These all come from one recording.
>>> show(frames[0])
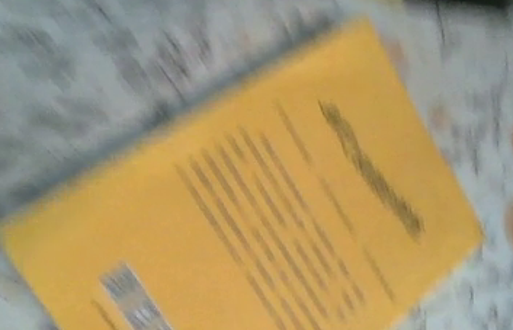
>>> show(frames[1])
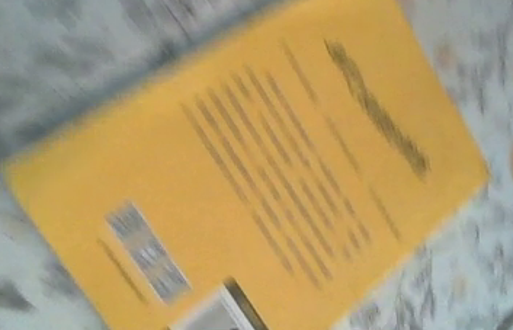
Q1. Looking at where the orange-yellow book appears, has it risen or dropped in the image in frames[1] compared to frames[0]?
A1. risen

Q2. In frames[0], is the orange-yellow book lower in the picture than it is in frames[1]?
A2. yes

